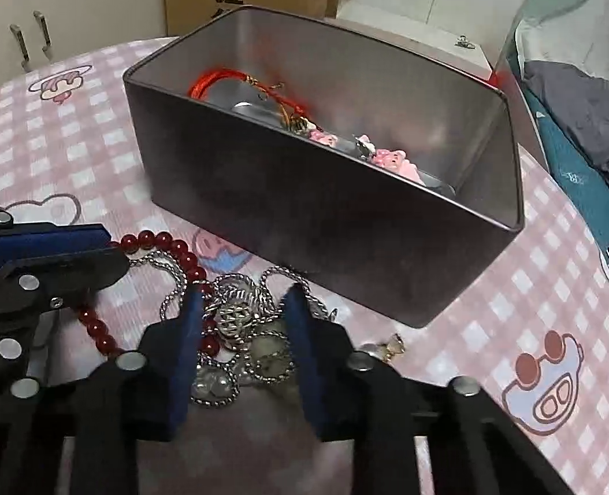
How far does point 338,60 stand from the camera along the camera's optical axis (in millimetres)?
160

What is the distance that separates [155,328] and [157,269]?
5.2cm

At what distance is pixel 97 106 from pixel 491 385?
26.8 cm

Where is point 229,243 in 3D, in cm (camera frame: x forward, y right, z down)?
(15.1, -3.2, -0.1)

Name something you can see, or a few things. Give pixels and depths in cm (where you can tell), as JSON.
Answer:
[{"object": "red bead bracelet", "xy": [157, 242]}, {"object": "red cord", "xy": [208, 78]}, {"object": "grey metal tin", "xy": [301, 206], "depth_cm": 11.5}, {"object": "small earring", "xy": [388, 345], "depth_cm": 13.2}]

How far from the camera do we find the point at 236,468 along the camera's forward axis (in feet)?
0.34

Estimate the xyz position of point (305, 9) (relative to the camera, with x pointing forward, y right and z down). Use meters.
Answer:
(0.789, 0.028, -0.616)

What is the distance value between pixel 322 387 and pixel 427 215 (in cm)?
5.4

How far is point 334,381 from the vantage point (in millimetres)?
81

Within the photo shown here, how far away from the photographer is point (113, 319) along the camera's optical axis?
0.12m

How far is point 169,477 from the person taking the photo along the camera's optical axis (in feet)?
0.32

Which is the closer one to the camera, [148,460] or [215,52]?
[148,460]

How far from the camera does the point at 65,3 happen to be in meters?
0.52

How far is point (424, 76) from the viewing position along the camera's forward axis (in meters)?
0.15

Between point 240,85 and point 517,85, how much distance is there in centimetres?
131.9

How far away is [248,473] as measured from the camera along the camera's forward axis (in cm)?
10.2

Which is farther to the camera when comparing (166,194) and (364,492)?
(166,194)

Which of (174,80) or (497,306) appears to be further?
(497,306)
